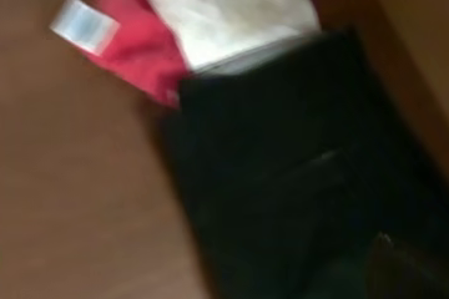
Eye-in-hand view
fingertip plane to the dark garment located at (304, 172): 8.9 inches
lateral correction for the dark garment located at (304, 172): Right
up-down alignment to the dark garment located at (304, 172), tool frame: 5.1 inches down
